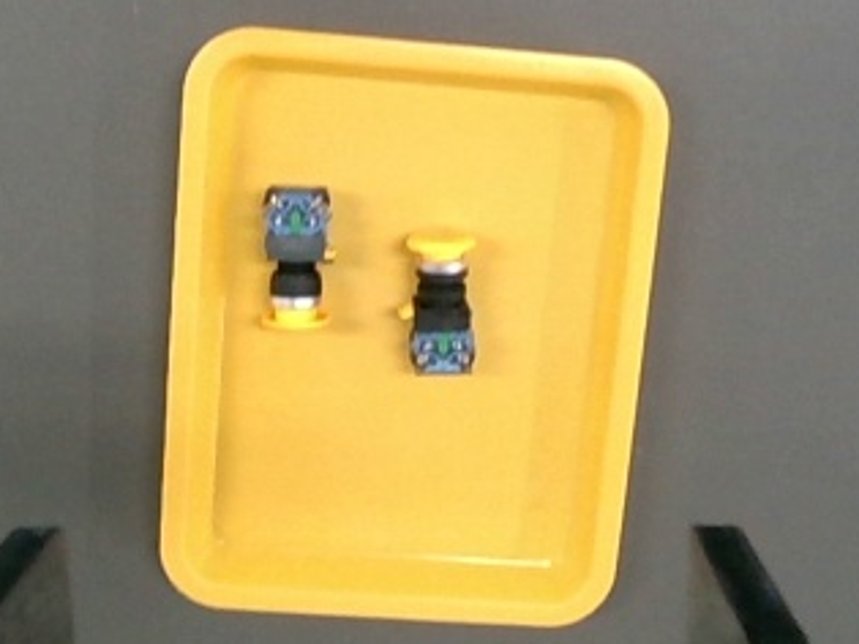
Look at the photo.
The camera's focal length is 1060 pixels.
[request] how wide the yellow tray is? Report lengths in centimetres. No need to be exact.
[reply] 26
